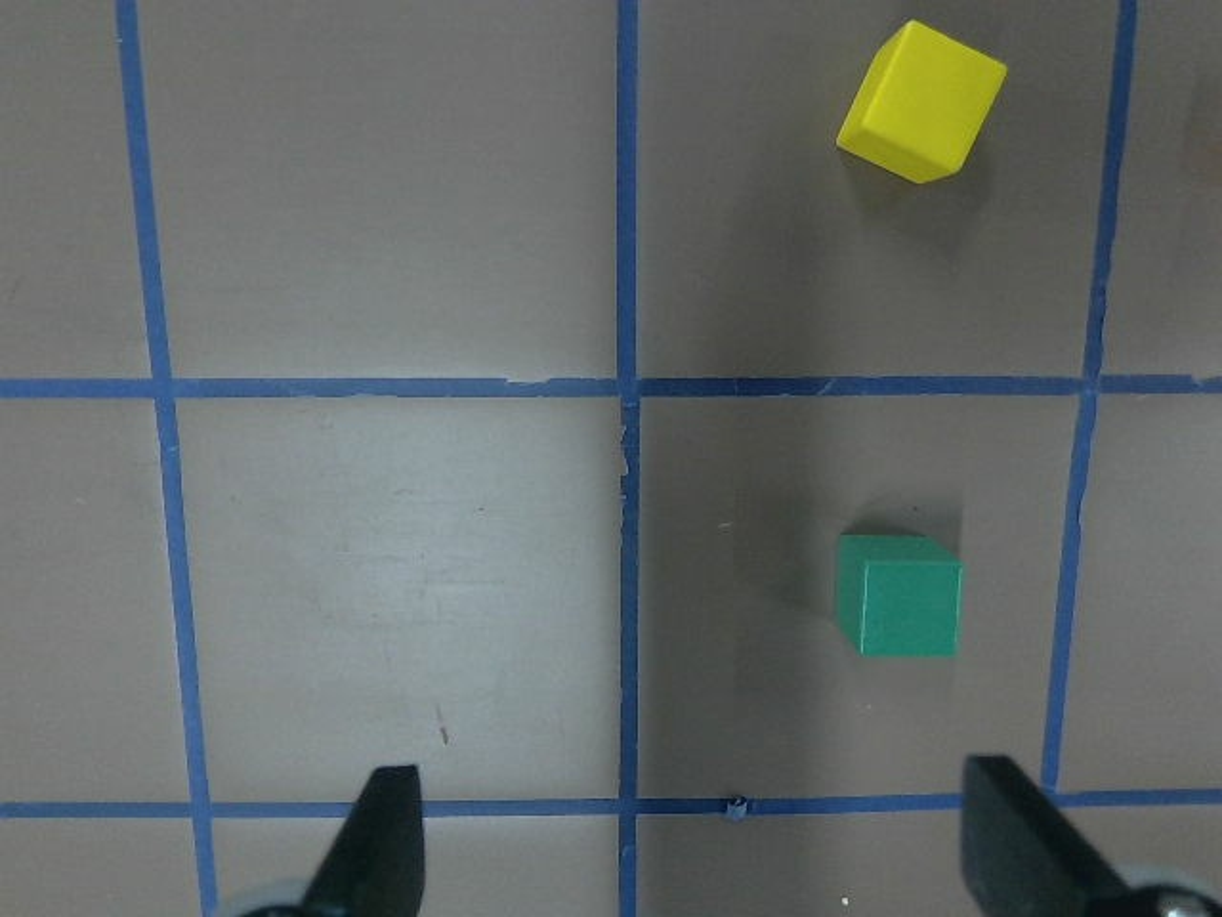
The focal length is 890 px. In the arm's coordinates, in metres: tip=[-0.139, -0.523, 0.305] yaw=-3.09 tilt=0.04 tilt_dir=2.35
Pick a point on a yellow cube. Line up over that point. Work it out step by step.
Yellow cube: pixel (930, 86)
Where the gripper would land: (629, 489)
Offset right in the picture ≈ 0.133 m
Offset up in the picture ≈ 0.184 m
Picture right, in the arm's axes = (cos(yaw), sin(yaw)) = (cos(-3.09), sin(-3.09)) = (-0.999, -0.052)
Picture up, in the arm's axes = (-sin(yaw), cos(yaw)) = (0.052, -0.999)
Move = offset right × picture right + offset up × picture up = 0.133 × (-0.999, -0.052) + 0.184 × (0.052, -0.999) = (-0.123, -0.191) m
New position = tip + move = (-0.139, -0.523) + (-0.123, -0.191) = (-0.262, -0.714) m
Length of the move = √((-0.123)² + (-0.191)²) = 0.227 m
Already lined up (within 0.02 m)? 0.227 ≥ 0.02, so no
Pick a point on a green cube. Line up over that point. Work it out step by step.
Green cube: pixel (898, 581)
Where the gripper would land: (629, 489)
Offset right in the picture ≈ 0.127 m
Offset up in the picture ≈ -0.041 m
Picture right, in the arm's axes = (cos(yaw), sin(yaw)) = (cos(-3.09), sin(-3.09)) = (-0.999, -0.052)
Picture up, in the arm's axes = (-sin(yaw), cos(yaw)) = (0.052, -0.999)
Move = offset right × picture right + offset up × picture up = 0.127 × (-0.999, -0.052) + (-0.041) × (0.052, -0.999) = (-0.129, 0.034) m
New position = tip + move = (-0.139, -0.523) + (-0.129, 0.034) = (-0.268, -0.489) m
Length of the move = √((-0.129)² + 0.034²) = 0.133 m
Already lined up (within 0.02 m)? 0.133 ≥ 0.02, so no
